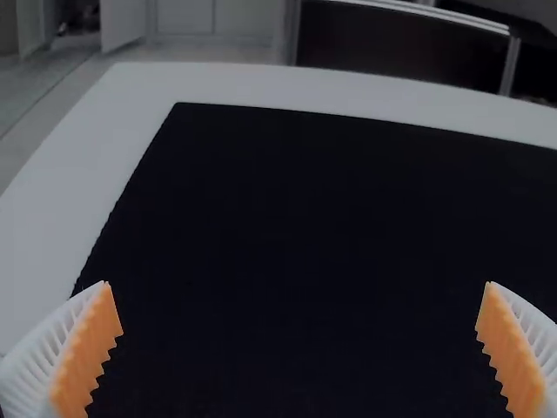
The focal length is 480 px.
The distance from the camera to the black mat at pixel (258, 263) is 49.8 centimetres.
